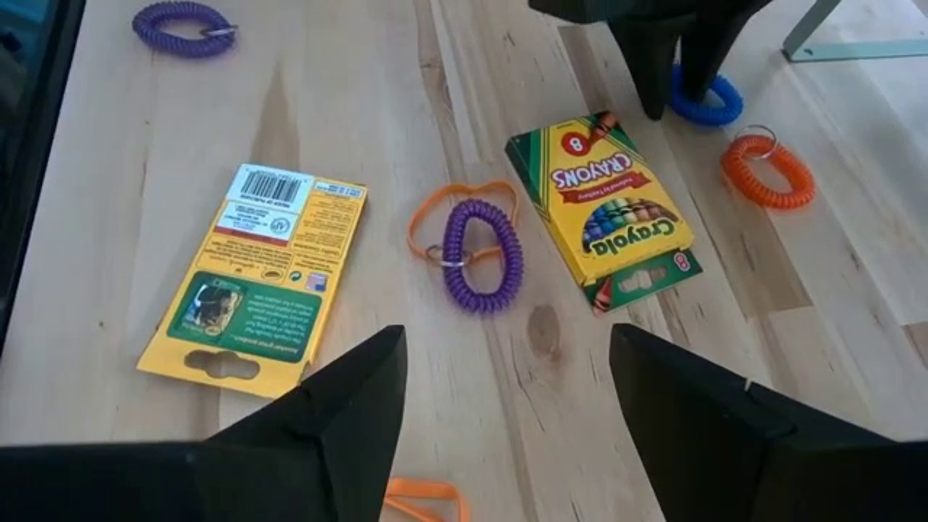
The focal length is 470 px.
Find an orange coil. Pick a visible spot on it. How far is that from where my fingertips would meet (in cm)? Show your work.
Where the fingertips would meet: at (520, 337), depth: about 10.9 cm
Orange coil: at (751, 147), depth: about 29.4 cm
Forward = object depth - fingertip depth = 29.4 - 10.9 = 18.5 cm
Right of the fingertips: about 16.4 cm
Down from the fingertips: about -8.8 cm
Distance = sqrt(forward^2 + right^2 + down^2) = sqrt(18.5^2 + 16.4^2 + (-8.8)^2) = 26.2 cm
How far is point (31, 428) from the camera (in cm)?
19.8
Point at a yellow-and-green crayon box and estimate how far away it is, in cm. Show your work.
Position in the image: (611, 215)
Opposite edges: (561, 124), (653, 292)
Span in the image = sqrt((653 - 561)^2 + (292 - 124)^2) = 192 px
Physical span: about 11.2 cm
Depth = focal length * physical span / span in the image = 470 * 11.2 / 192 = 27.4 cm
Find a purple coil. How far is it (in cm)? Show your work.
Position in the image: (150, 28)
Opposite edges: (134, 29), (234, 29)
Span in the image = 234 - 134 = 100 px
Physical span: about 6.1 cm
Depth = focal length * physical span / span in the image = 470 * 6.1 / 100 = 28.7 cm
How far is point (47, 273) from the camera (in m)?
0.228
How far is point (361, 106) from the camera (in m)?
0.289
